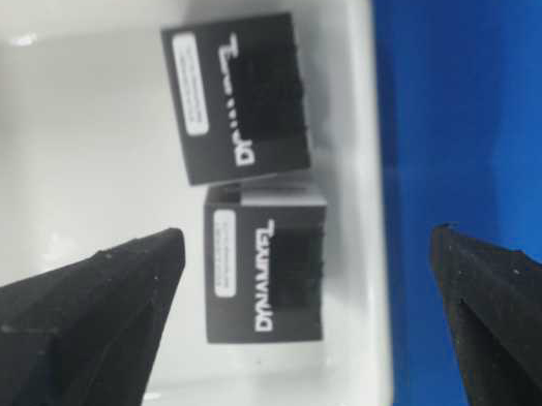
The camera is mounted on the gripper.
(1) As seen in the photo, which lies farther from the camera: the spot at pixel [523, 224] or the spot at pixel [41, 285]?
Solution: The spot at pixel [523, 224].
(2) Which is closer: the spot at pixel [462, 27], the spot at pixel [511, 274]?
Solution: The spot at pixel [511, 274].
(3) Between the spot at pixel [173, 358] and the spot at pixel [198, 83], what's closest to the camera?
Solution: The spot at pixel [198, 83].
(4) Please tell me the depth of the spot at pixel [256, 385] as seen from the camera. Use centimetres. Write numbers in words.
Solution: Thirty-three centimetres.
